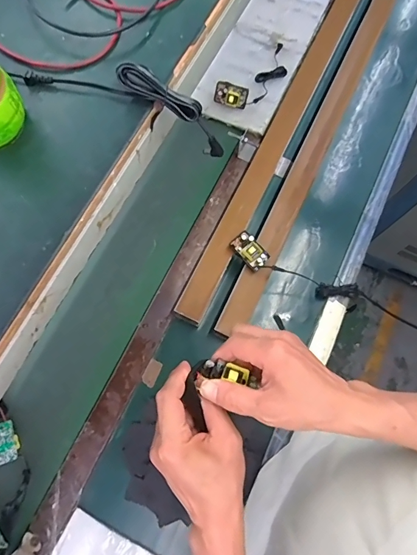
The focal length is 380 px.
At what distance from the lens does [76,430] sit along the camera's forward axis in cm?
68.2

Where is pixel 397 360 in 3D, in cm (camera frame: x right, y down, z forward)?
(78.1, 34.4, 157.2)

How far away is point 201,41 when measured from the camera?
365mm

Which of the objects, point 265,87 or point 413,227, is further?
point 413,227

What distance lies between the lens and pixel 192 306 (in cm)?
69.6

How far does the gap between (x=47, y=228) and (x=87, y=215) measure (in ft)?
0.106

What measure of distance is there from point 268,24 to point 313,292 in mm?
692

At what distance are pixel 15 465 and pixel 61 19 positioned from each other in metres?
0.663

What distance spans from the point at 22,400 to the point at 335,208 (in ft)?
2.357

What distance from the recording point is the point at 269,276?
0.731 metres

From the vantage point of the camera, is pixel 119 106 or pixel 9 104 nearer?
pixel 9 104

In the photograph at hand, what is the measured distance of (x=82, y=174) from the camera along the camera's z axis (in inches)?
12.12

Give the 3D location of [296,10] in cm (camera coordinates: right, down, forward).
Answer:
(22.1, -67.3, 96.1)

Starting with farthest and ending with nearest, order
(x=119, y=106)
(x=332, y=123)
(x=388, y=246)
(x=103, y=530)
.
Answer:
(x=388, y=246) → (x=332, y=123) → (x=103, y=530) → (x=119, y=106)

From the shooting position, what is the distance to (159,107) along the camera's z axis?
0.331 m

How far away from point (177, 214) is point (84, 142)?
484mm

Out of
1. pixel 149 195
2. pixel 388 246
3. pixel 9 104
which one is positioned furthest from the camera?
pixel 388 246

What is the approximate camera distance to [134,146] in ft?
1.085

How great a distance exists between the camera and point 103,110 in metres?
0.327

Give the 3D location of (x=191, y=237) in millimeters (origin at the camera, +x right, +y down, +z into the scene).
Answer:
(-35, -82, 785)

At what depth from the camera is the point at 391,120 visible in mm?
914

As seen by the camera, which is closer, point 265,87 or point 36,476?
point 36,476

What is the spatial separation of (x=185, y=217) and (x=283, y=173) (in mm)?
239
